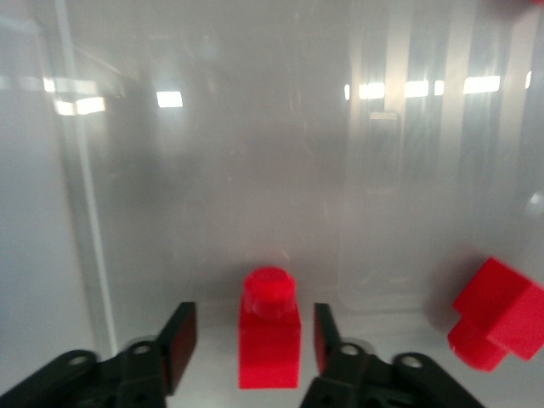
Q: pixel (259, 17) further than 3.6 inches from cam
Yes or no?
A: Yes.
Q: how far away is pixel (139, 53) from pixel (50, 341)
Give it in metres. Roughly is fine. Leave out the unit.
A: 0.18
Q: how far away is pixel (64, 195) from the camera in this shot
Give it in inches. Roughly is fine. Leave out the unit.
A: 7
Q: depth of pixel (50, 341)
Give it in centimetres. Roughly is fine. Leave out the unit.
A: 20
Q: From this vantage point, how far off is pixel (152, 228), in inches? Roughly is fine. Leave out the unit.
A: 7
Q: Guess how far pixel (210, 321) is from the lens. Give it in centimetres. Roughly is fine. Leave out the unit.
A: 19
